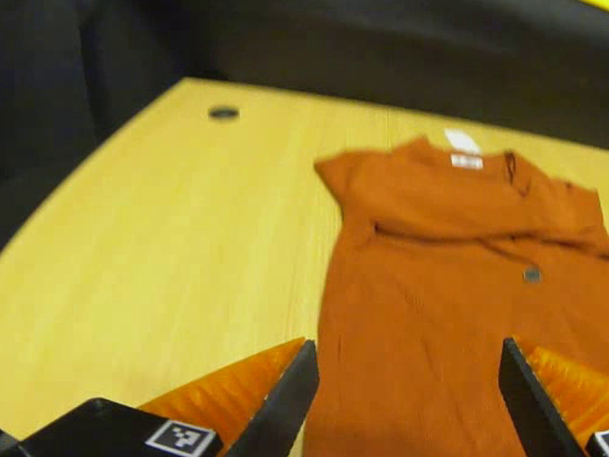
What distance is the spot at x=513, y=230 from the camera at?
a) 1348 mm b) 399 mm c) 2478 mm d) 733 mm
b
Distance of the rust-orange shirt located at x=461, y=310 from the lens?
a) 326 mm b) 155 mm c) 74 mm d) 35 mm
a
Tell me how far into the scene the tabletop located at x=169, y=251 sits, measured from the camera.
a) 370 mm b) 175 mm c) 537 mm d) 255 mm
a
Depth of the spot at x=296, y=318 from the viewer?
a) 323 mm b) 461 mm c) 158 mm d) 226 mm
a
Which is nearer in depth, the spot at x=163, y=71 or the spot at x=580, y=402?
a) the spot at x=580, y=402 b) the spot at x=163, y=71
a
How far is the spot at x=452, y=289 from me, looking through this camera?
a) 574 mm b) 345 mm
b
What depth would a depth sensor at the camera report for the spot at x=102, y=44?
a) 3078 mm b) 639 mm c) 1403 mm
b
